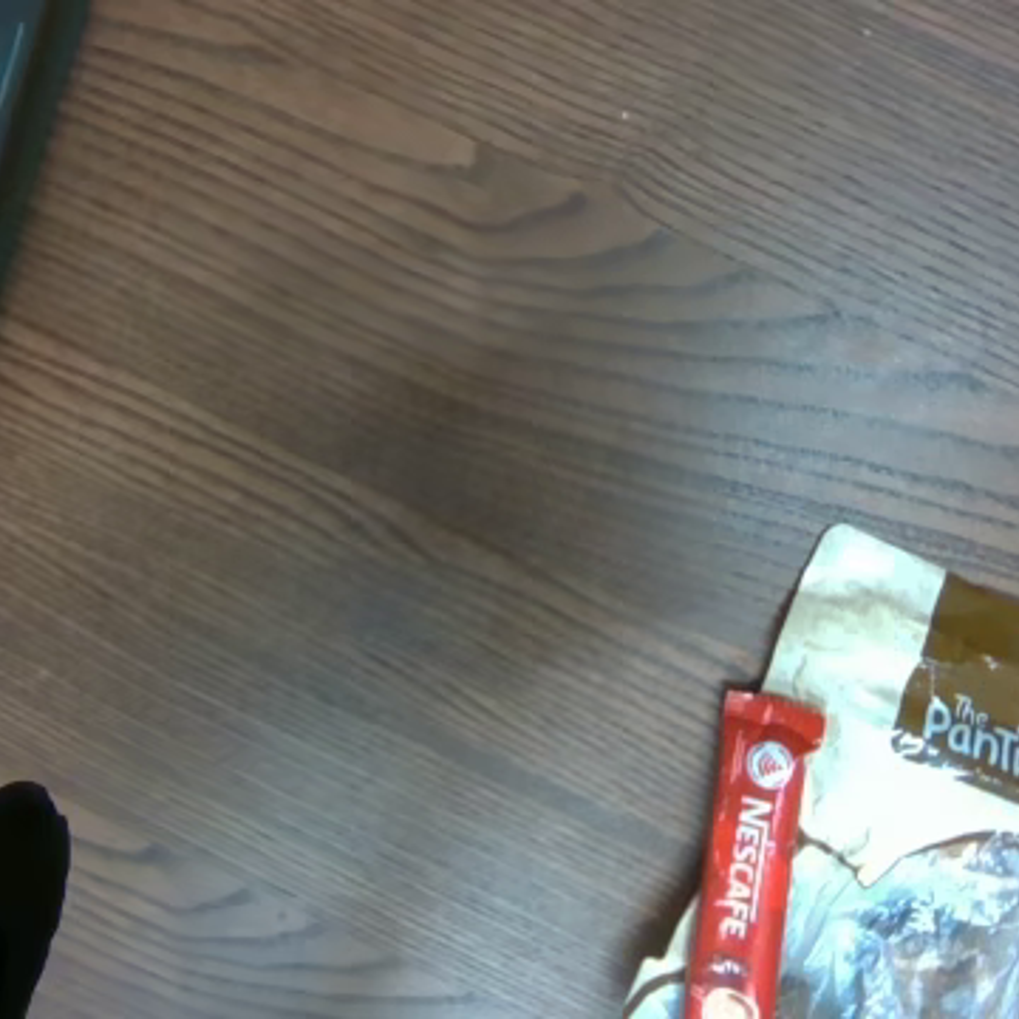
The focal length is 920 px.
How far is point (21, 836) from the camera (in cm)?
8.1
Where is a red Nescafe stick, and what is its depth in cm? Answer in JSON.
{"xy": [774, 726], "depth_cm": 30.8}
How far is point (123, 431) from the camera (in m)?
0.33
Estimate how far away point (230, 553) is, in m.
0.33
